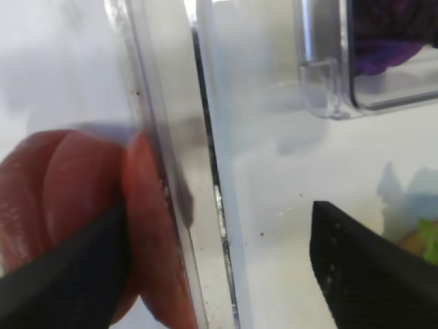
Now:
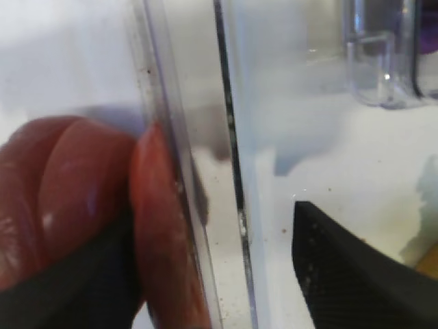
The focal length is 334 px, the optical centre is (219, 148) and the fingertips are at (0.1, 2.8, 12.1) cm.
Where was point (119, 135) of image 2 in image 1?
[110, 144]
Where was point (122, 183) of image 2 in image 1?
[115, 184]
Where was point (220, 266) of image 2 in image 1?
[205, 270]
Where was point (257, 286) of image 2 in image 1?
[238, 286]
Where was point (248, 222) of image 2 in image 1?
[228, 225]
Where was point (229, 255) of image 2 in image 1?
[212, 258]
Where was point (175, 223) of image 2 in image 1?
[163, 214]
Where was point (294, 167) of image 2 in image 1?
[268, 173]
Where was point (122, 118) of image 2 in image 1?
[113, 132]
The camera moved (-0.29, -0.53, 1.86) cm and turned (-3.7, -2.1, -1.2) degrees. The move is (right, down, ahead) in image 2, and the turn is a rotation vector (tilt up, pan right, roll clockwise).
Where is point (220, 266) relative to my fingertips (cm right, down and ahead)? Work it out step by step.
Match in image 1: (205, 270)
Lens distortion: small
With the camera's turn undone = (205, 270) rotated by (3.7, 2.1, 1.2) degrees = (215, 246)
Parallax in y = 246 - 266 = -20 px
Pixels from centre = 246 - 148 = 98 px
Depth = (focal length * move down - pixels from centre * move ahead) / parallax = (334 * (-0.53) - 98 * 1.86) / (-20) = (-177.02 - 182.28) / (-20) = -359.3 / (-20) = 18.0 cm
Right of the camera = (x - centre x) * depth / focal length = (220 - 219) * 18.0 / 334 = 0.1 cm
Down from the camera = (y - centre y) * depth / focal length = (266 - 148) * 18.0 / 334 = 6.4 cm
Offset = (right, down, depth) - fingertips = (0.1, 6.4, 18.0) - (0.1, 2.8, 12.1) = (0.0, 3.6, 5.9) cm
Between the fingers? no
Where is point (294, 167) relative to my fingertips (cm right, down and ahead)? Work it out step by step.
Match in image 1: (268, 173)
Lens distortion: small
With the camera's turn undone = (268, 173) rotated by (3.7, 2.1, 1.2) degrees = (280, 153)
Parallax in x = 280 - 294 = -14 px
Pixels from centre = 280 - 219 = 61 px
Depth = (focal length * move right - pixels from centre * move ahead) / parallax = (334 * (-0.29) - 61 * 1.86) / (-14) = (-96.86 - 113.46) / (-14) = -210.32 / (-14) = 15.0 cm
Right of the camera = (x - centre x) * depth / focal length = (294 - 219) * 15.0 / 334 = 3.4 cm
Down from the camera = (y - centre y) * depth / focal length = (167 - 148) * 15.0 / 334 = 0.9 cm
Offset = (right, down, depth) - fingertips = (3.4, 0.9, 15.0) - (0.1, 2.8, 12.1) = (3.3, -1.9, 2.9) cm
Between the fingers? no
